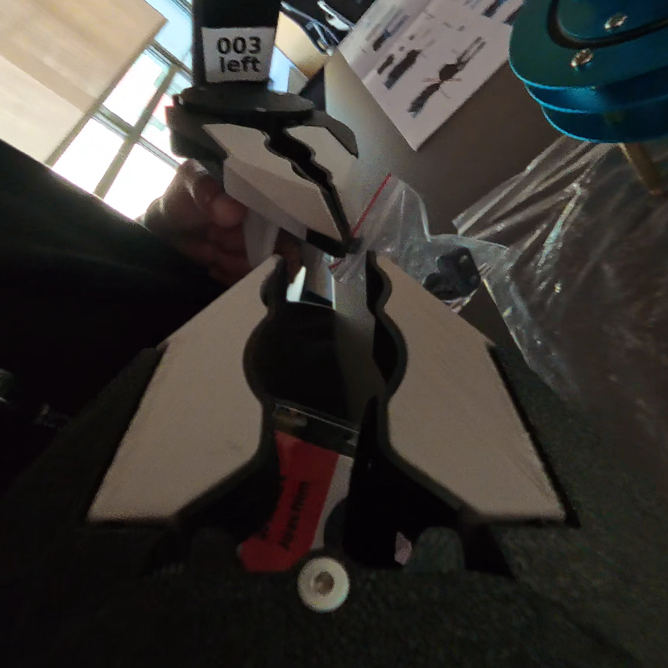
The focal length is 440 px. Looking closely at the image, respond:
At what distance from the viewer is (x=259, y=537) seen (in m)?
0.155

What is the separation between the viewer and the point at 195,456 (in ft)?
0.237

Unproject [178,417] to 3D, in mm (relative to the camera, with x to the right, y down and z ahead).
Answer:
(-28, 14, 79)

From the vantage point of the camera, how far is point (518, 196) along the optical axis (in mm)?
243

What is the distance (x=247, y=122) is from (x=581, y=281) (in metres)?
0.174

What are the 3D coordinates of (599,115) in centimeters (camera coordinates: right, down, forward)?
(9.9, -8.2, 16.1)

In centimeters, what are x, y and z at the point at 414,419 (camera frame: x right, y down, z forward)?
(1.4, 1.5, 7.9)

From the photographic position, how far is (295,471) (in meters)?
0.179

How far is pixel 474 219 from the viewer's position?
26.1 cm

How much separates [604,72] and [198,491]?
166mm

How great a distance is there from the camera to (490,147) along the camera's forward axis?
11.00 inches

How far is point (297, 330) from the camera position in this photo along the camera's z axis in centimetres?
29.7

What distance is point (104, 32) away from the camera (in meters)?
2.515

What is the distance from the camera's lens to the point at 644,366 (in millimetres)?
163

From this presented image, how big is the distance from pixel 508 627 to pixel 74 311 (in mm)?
263
